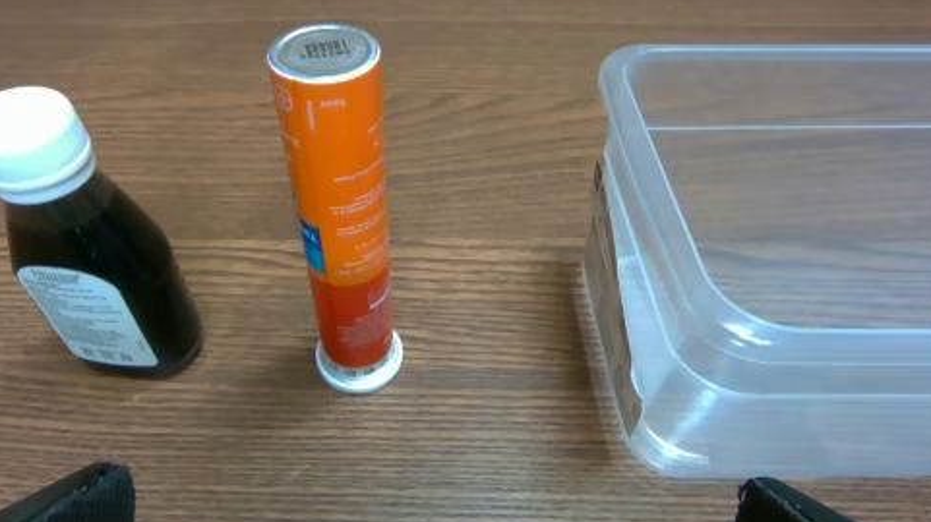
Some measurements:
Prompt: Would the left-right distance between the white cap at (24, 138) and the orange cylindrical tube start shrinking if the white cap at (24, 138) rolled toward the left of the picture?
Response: No

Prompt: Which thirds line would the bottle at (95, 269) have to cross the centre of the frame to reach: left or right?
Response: Right

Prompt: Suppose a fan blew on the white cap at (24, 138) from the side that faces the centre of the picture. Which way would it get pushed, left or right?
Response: Left

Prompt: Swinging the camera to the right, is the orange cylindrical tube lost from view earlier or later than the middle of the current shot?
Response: Earlier

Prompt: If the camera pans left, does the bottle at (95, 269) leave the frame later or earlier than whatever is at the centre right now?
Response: Later

